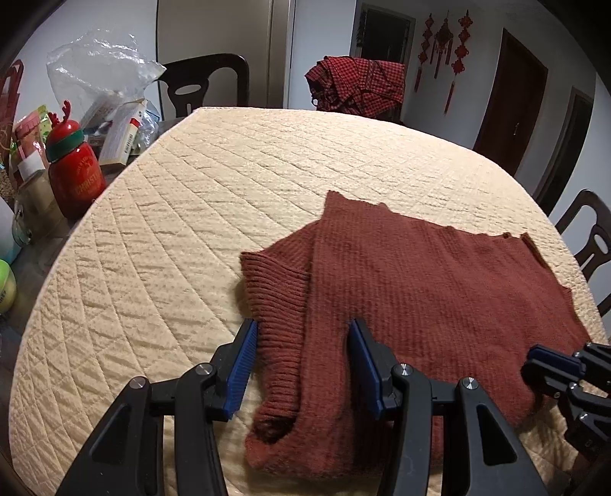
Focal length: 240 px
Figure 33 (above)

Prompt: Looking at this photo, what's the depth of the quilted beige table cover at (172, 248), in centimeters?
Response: 17.1 cm

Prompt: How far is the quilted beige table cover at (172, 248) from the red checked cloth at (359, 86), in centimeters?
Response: 106.8 cm

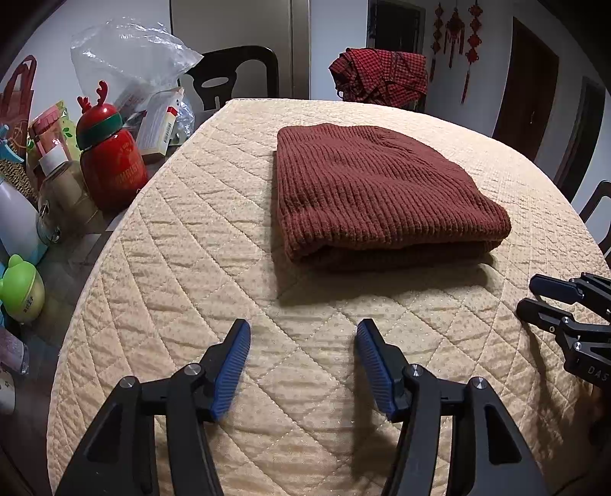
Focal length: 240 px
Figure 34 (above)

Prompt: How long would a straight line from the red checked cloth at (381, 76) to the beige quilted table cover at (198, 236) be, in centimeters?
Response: 108.1 cm

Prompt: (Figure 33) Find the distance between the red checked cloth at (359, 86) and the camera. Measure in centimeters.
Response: 81.6 cm

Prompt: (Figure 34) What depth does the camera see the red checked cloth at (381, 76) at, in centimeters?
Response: 75.9 cm

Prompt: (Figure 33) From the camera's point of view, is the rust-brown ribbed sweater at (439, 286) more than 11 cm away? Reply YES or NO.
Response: YES

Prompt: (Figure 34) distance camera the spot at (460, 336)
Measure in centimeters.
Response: 11.6 cm

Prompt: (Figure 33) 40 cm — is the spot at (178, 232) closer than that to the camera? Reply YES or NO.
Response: YES

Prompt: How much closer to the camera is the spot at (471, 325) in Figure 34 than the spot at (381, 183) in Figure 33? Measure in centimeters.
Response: 14.6 cm

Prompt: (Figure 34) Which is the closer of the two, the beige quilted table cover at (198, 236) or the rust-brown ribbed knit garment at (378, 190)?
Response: The rust-brown ribbed knit garment

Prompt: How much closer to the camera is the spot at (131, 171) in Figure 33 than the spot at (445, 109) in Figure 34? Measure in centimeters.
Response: 173.1 cm

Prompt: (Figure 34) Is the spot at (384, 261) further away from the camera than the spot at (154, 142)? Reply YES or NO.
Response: NO

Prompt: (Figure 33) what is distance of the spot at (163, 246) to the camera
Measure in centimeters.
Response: 17.1 cm

